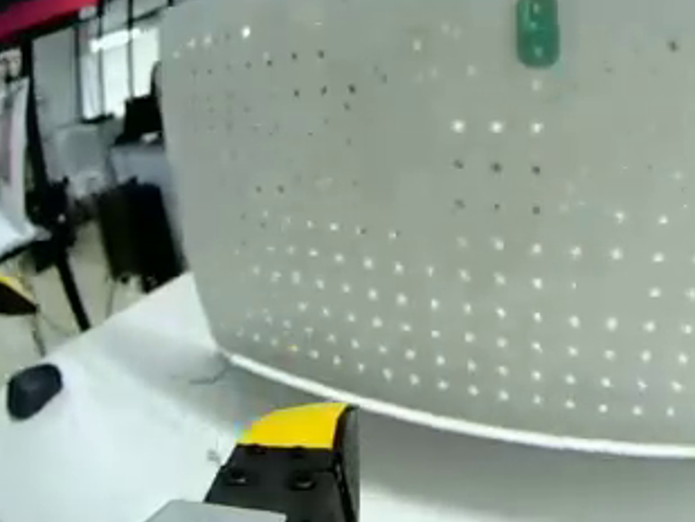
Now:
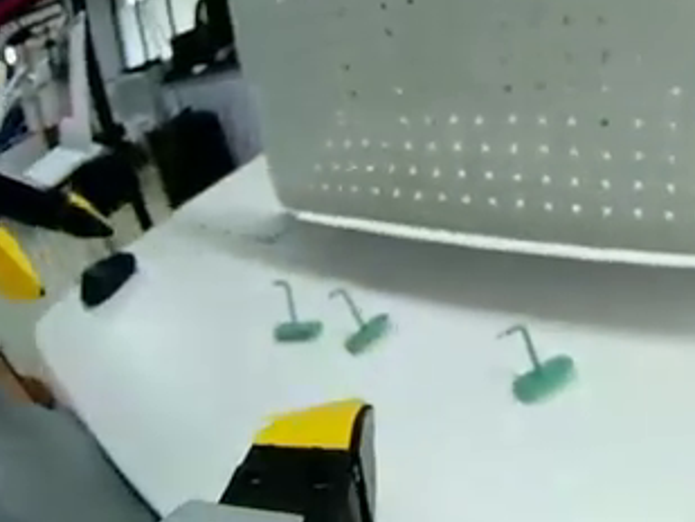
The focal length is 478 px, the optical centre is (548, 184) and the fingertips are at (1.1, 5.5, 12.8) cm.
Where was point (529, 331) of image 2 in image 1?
out of view
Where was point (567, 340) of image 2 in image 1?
out of view
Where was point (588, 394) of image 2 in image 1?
out of view
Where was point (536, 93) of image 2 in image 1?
[500, 258]
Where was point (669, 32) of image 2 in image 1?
[656, 200]
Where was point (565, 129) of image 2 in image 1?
[529, 294]
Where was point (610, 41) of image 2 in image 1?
[588, 209]
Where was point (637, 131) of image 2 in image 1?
[610, 298]
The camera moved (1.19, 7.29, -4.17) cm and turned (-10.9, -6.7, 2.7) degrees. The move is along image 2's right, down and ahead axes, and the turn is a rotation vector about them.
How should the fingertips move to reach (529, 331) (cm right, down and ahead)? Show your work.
In image 1: out of view, so can't triangulate
Depth: about 34.2 cm
Right of the camera: about -1.4 cm
Down from the camera: about 10.8 cm
Offset = (right, down, depth) - fingertips = (-1.4, 10.8, 34.2) - (1.1, 5.5, 12.8) = (-2.5, 5.3, 21.4) cm
Between the fingers? no
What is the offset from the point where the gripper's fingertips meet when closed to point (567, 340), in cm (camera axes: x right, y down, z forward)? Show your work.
In image 1: out of view, so can't triangulate
Depth: about 33.1 cm
Right of the camera: about 1.4 cm
Down from the camera: about 11.2 cm
Offset = (right, down, depth) - fingertips = (1.4, 11.2, 33.1) - (1.1, 5.5, 12.8) = (0.3, 5.7, 20.3) cm
Between the fingers? no
